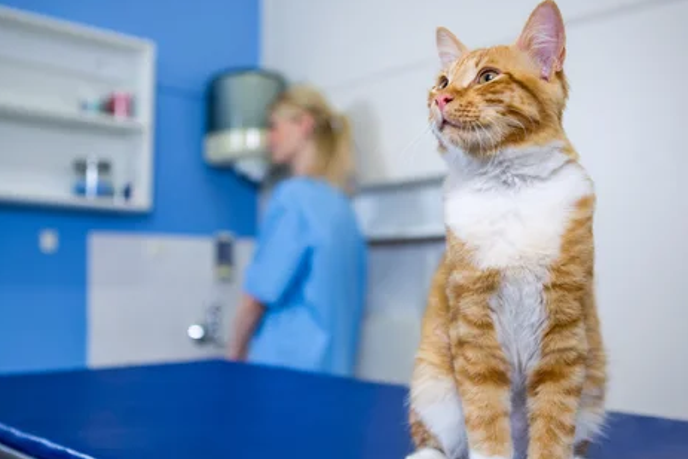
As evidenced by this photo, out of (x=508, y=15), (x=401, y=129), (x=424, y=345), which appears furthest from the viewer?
(x=401, y=129)

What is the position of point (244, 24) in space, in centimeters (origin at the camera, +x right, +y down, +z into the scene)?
(-45, -92, 302)

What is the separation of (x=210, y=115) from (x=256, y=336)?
1.05 meters

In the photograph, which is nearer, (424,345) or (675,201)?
(424,345)

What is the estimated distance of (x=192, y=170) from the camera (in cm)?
282

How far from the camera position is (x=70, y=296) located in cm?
245

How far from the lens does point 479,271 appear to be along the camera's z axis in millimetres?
587

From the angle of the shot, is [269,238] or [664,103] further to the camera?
[269,238]

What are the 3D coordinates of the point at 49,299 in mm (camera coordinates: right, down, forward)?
(-1055, 251, 2401)

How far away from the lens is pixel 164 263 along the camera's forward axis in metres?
2.68

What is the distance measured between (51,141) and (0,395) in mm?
1446

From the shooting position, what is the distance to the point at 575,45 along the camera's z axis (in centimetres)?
168

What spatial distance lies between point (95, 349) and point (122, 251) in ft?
1.25

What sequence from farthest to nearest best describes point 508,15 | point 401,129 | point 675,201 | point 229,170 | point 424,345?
point 229,170
point 401,129
point 508,15
point 675,201
point 424,345

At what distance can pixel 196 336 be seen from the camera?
2568mm

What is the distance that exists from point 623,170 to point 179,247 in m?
1.78

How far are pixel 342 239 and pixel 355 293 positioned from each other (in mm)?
206

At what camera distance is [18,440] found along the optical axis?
2.87 feet

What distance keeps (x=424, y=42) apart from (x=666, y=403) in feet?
4.29

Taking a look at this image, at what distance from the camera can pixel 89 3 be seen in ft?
8.33

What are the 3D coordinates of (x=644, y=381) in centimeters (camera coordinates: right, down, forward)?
(72, 36, 156)

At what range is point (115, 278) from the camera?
8.36 feet

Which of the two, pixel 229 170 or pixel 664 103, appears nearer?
pixel 664 103
